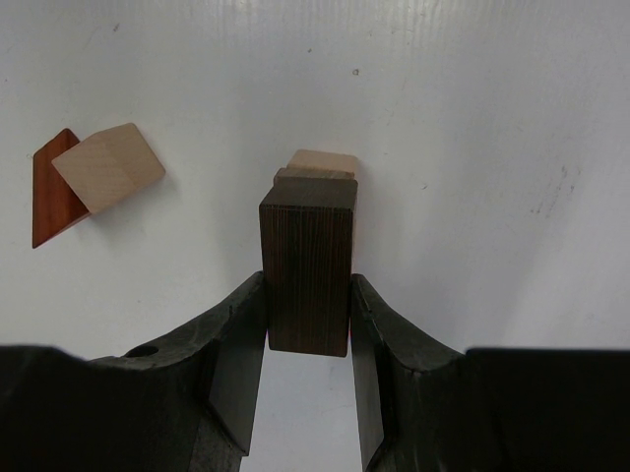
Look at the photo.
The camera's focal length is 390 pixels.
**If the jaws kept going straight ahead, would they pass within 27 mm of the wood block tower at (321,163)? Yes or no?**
Yes

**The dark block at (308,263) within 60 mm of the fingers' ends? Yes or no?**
Yes

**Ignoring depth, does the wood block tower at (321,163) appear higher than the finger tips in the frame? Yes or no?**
Yes

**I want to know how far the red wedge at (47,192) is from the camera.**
189 mm

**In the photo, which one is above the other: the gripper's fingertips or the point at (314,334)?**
The gripper's fingertips

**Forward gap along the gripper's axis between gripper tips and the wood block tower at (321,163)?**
55 mm

